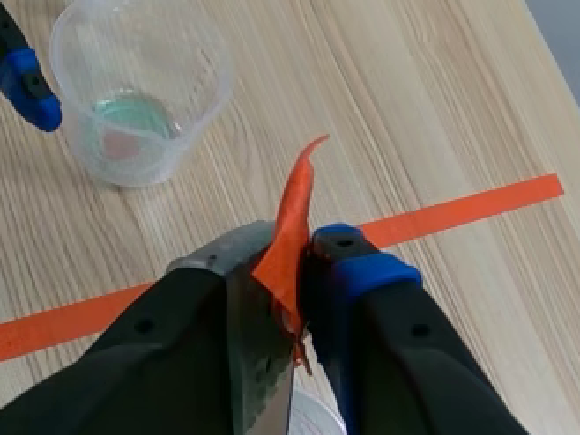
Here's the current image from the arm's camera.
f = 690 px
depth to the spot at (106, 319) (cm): 41
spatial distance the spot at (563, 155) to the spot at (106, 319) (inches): 15
